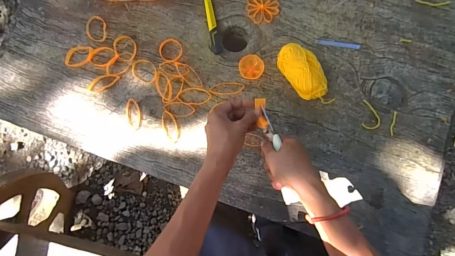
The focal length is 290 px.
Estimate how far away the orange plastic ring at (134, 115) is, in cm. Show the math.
Edges: (130, 98), (136, 129)
Real size: about 6.4 cm
Size in the image = sqrt((136 - 130)^2 + (129 - 98)^2) = 32 px
Distance = focal length * real size / size in the image = 290 * 6.4 / 32 = 58.0 cm
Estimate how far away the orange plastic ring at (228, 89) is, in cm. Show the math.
Edges: (209, 88), (244, 88)
Real size: about 7.0 cm
Size in the image = 244 - 209 = 35 px
Distance = focal length * real size / size in the image = 290 * 7.0 / 35 = 58.0 cm
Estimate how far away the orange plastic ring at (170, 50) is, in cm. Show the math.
Edges: (170, 38), (170, 62)
Real size: about 5.1 cm
Size in the image = 62 - 38 = 24 px
Distance = focal length * real size / size in the image = 290 * 5.1 / 24 = 61.6 cm
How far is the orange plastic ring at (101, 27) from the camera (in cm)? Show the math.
Edges: (96, 15), (96, 42)
Real size: about 5.7 cm
Size in the image = 42 - 15 = 27 px
Distance = focal length * real size / size in the image = 290 * 5.7 / 27 = 61.2 cm
